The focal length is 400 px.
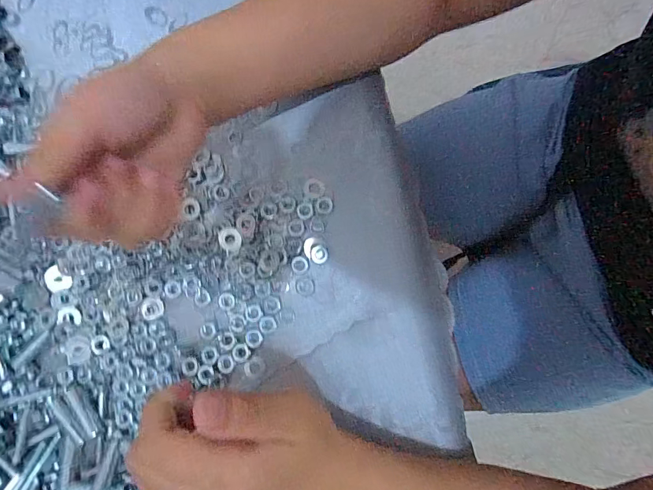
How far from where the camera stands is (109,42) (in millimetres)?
341

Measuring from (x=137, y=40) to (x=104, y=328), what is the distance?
0.239m

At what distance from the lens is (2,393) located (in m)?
0.295

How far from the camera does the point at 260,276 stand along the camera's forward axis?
0.969ft

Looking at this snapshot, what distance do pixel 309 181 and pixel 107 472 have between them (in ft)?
0.815

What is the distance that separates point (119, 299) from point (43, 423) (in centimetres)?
11.3

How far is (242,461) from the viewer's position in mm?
174

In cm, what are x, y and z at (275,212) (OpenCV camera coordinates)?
(-3.8, -2.4, 29.9)

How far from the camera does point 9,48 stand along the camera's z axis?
0.340 metres

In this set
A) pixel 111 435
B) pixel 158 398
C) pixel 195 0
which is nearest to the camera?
pixel 158 398

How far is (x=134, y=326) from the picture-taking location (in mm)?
300

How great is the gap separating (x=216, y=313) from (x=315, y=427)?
0.128 metres

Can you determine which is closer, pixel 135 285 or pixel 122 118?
pixel 122 118

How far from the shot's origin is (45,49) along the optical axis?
0.345m

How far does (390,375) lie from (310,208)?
0.134 metres

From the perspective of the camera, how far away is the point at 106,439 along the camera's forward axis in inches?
11.35

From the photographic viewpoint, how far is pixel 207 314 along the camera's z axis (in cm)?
29.8

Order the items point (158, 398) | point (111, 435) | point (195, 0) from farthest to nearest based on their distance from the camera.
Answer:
point (195, 0)
point (111, 435)
point (158, 398)

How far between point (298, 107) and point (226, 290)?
152 mm

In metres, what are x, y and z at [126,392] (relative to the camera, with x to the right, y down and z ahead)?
(-0.150, 0.110, 0.297)

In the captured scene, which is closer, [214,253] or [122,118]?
[122,118]

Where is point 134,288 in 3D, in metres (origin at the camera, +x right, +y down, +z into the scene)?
(-0.144, 0.033, 0.300)
